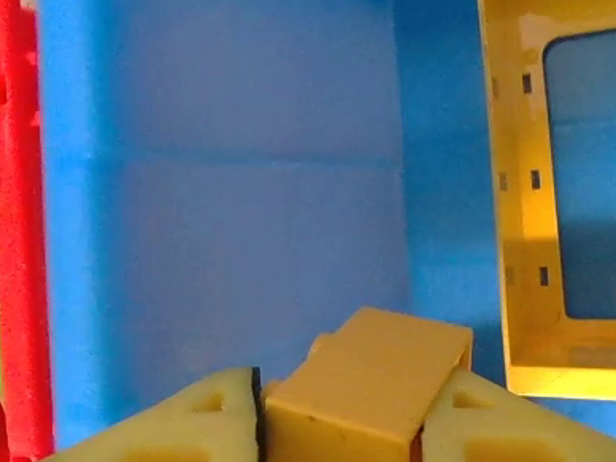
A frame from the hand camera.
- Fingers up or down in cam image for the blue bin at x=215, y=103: up
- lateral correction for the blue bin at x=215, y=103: left
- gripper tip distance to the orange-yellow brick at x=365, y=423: 1.9 cm
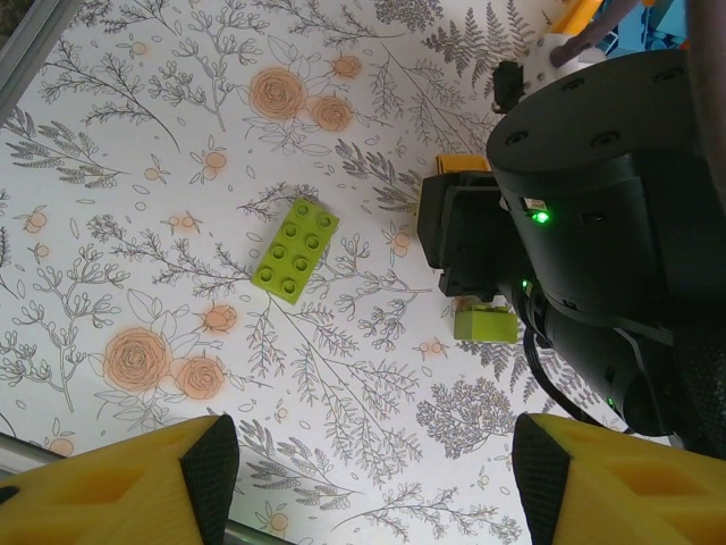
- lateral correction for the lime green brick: left
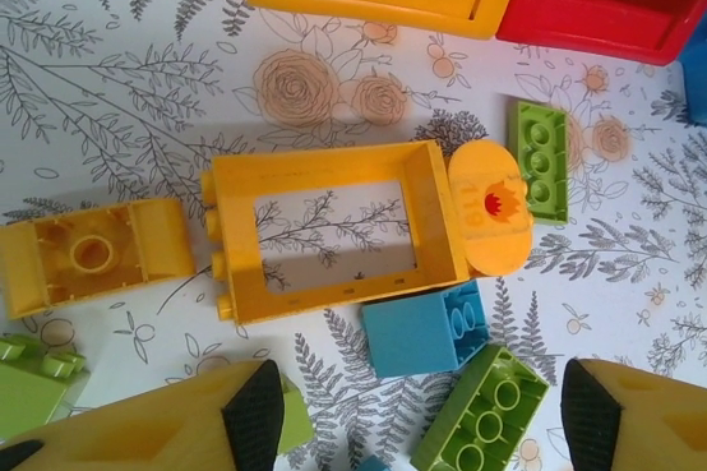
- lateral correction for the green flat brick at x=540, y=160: right
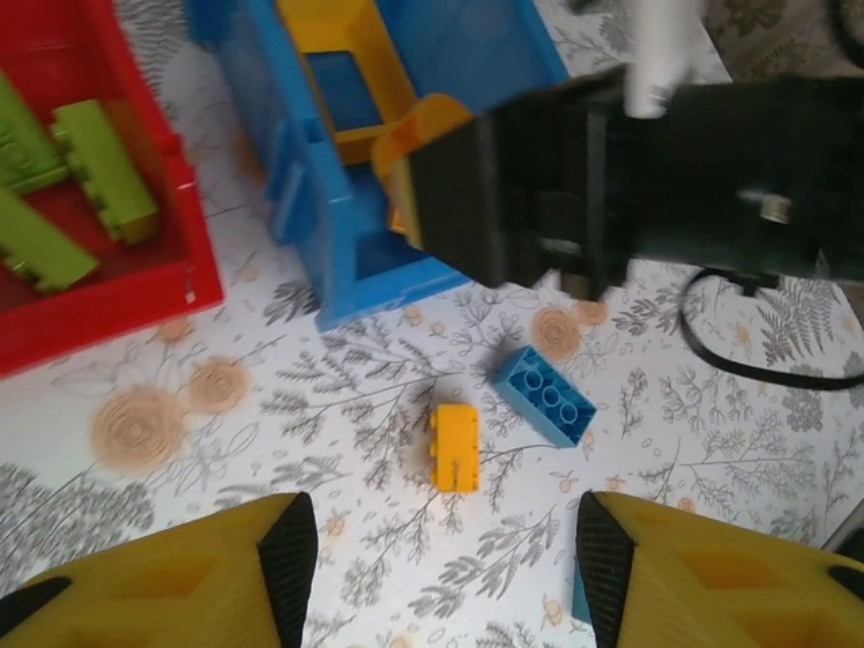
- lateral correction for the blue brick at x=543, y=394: right
